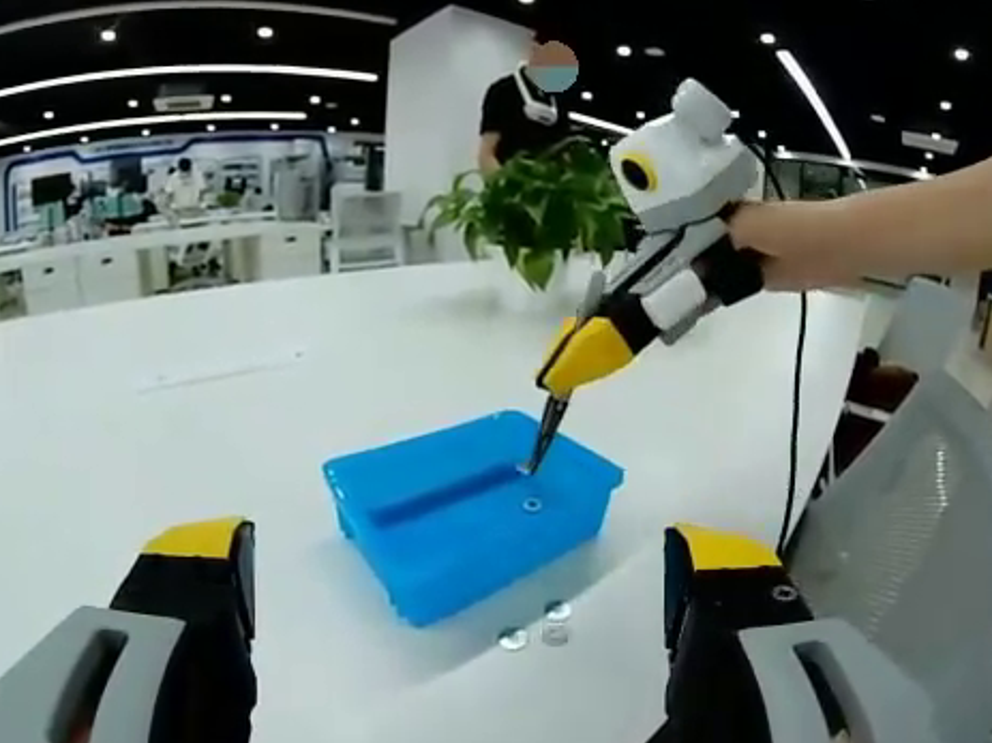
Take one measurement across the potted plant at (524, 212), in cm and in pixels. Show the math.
Actual size ~ 23.2 cm
Endpoints: (504, 166), (557, 286)
Size in the image = sqrt((557 - 504)**2 + (286 - 166)**2) = 131 px
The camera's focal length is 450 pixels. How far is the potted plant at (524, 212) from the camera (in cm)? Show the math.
Depth = focal length * actual size / size in the image = 450 * 23.2 / 131 = 79.7 cm
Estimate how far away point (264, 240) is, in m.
2.539
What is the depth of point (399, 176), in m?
3.657
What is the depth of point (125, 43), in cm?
284.4
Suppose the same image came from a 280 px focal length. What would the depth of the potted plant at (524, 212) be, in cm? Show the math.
Depth = focal length * actual size / size in the image = 280 * 23.2 / 131 = 49.6 cm
